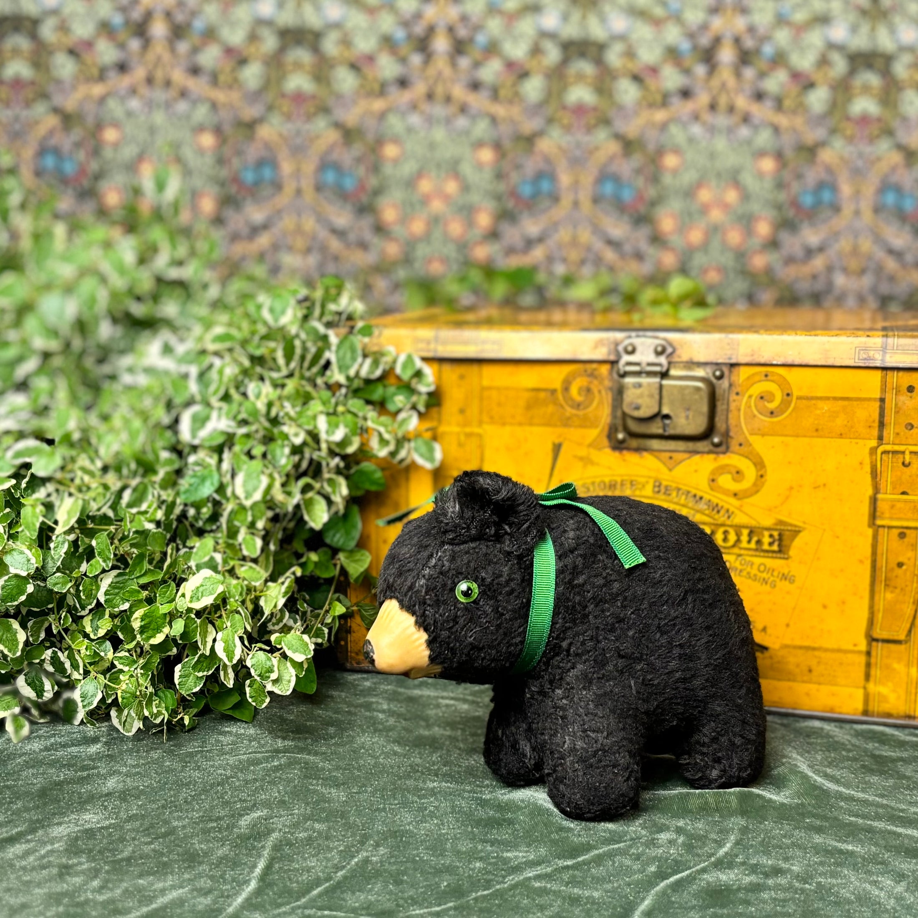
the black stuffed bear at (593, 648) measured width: 190 mm.
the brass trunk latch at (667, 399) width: 70 mm.
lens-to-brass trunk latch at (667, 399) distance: 875 mm.
